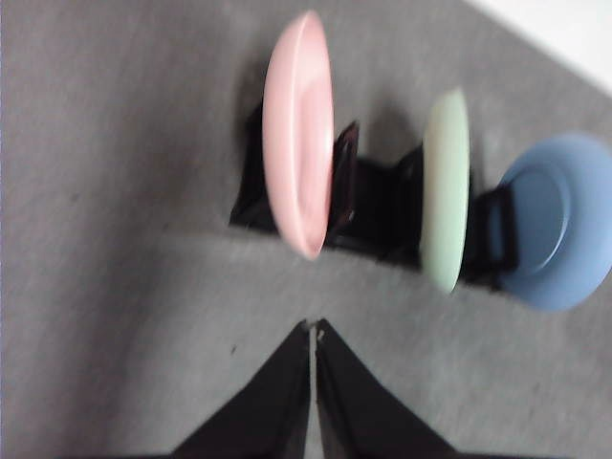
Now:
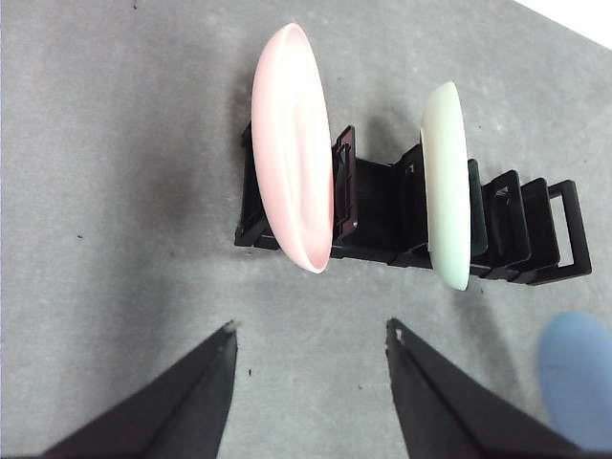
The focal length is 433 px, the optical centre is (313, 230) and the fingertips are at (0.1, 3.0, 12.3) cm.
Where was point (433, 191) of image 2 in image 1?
[432, 192]
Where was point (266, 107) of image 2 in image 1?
[280, 94]
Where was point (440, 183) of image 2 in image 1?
[439, 184]
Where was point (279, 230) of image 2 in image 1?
[280, 214]
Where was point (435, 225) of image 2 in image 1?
[430, 224]
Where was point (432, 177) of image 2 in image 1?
[432, 181]
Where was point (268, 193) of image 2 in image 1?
[272, 177]
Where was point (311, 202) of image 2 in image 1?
[310, 190]
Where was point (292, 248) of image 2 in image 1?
[290, 232]
